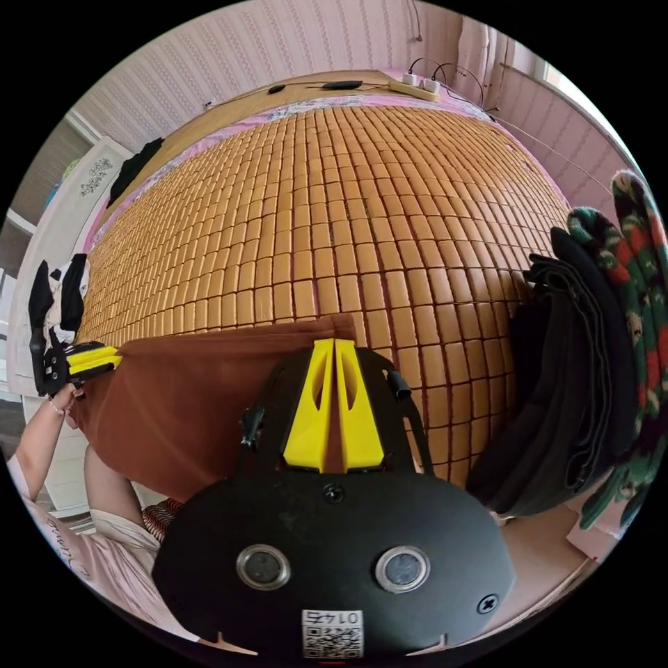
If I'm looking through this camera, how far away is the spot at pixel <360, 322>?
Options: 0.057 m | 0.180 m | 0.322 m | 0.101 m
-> 0.180 m
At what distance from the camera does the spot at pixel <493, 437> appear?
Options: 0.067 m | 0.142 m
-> 0.142 m
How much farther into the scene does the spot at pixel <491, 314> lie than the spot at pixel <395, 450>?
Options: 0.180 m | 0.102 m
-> 0.102 m
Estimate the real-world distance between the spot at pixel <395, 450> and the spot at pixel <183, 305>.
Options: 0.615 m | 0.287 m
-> 0.287 m
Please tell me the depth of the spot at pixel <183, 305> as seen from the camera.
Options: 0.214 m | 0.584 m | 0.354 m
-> 0.214 m
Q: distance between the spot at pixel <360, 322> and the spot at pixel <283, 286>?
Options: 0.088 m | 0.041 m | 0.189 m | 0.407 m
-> 0.088 m
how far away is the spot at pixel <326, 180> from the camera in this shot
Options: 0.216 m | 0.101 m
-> 0.216 m
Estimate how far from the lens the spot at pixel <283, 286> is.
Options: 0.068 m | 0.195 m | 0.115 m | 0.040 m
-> 0.195 m
